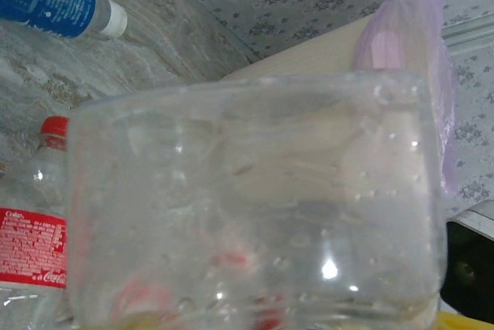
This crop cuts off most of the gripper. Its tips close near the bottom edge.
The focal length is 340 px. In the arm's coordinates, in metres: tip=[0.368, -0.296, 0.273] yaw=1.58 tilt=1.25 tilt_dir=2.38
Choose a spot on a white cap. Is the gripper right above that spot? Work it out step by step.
White cap: pixel (116, 26)
Where the gripper would land: left of the image
Offset right in the image: about 0.066 m
Offset up in the image: about 0.258 m
Image right, in the arm's axes = (cos(yaw), sin(yaw)) = (cos(1.58), sin(1.58)) = (-0.009, 1.000)
Image up, in the arm's axes = (-sin(yaw), cos(yaw)) = (-1.000, -0.009)
Move = offset right * image right + offset up * image up = 0.066 * (-0.009, 1.000) + 0.258 * (-1.000, -0.009) = (-0.259, 0.064) m
Target = tip + move = (0.368, -0.296) + (-0.259, 0.064) = (0.109, -0.232) m
Length of the move = sqrt((-0.259)^2 + 0.064^2) = 0.267 m
Lined up (within 0.02 m)? 0.267 >= 0.02, so no
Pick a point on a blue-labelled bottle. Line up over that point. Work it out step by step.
Blue-labelled bottle: pixel (61, 16)
Where the gripper would land: left of the image
Offset right in the image: about 0.019 m
Offset up in the image: about 0.224 m
Image right, in the arm's axes = (cos(yaw), sin(yaw)) = (cos(1.58), sin(1.58)) = (-0.009, 1.000)
Image up, in the arm's axes = (-sin(yaw), cos(yaw)) = (-1.000, -0.009)
Move = offset right * image right + offset up * image up = 0.019 * (-0.009, 1.000) + 0.224 * (-1.000, -0.009) = (-0.224, 0.017) m
Target = tip + move = (0.368, -0.296) + (-0.224, 0.017) = (0.144, -0.279) m
Length of the move = sqrt((-0.224)^2 + 0.017^2) = 0.225 m
Lined up before the move (within 0.02 m)? 0.225 >= 0.02, so no
